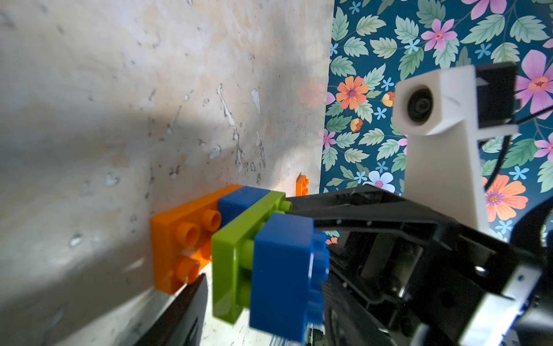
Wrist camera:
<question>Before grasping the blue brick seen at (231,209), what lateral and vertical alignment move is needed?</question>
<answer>I'd say 0.019 m left and 0.026 m up.</answer>
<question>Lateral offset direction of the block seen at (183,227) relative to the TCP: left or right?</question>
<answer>Left for the block seen at (183,227).</answer>
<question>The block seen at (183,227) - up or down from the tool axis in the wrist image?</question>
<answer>Up.</answer>
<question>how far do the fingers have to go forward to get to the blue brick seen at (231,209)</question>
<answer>The blue brick seen at (231,209): 0.021 m.</answer>
